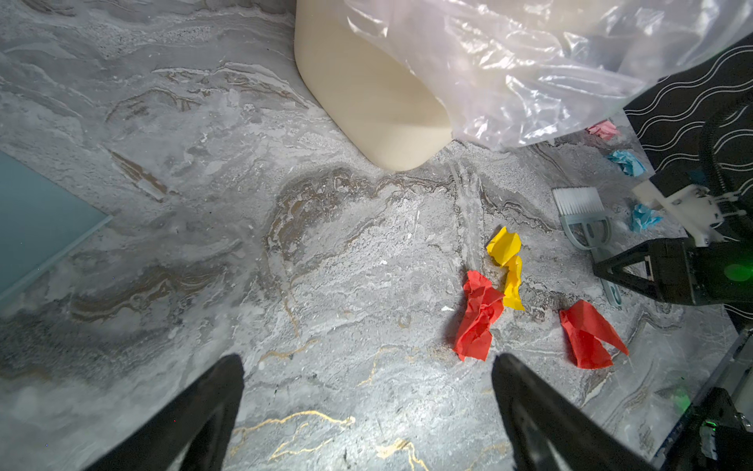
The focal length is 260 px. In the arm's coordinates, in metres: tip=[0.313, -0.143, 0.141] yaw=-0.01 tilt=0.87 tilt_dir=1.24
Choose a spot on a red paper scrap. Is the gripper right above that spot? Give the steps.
Red paper scrap: at (586, 326)
Going straight down, the gripper lands at: (309, 346)
Offset right in the picture ≈ 0.307 m
Offset up in the picture ≈ 0.010 m
Picture right, in the arm's axes = (cos(yaw), sin(yaw)) = (cos(-0.01), sin(-0.01)) = (1.000, -0.010)
Picture up, in the arm's axes = (-sin(yaw), cos(yaw)) = (0.010, 1.000)
Move = offset right × picture right + offset up × picture up = 0.307 × (1.000, -0.010) + 0.010 × (0.010, 1.000) = (0.307, 0.007) m
New position = tip + move = (0.313, -0.143) + (0.307, 0.007) = (0.620, -0.136) m
Length of the move = √(0.307² + 0.007²) = 0.307 m
Lined up (within 0.02 m)? 0.307 ≥ 0.02, so no
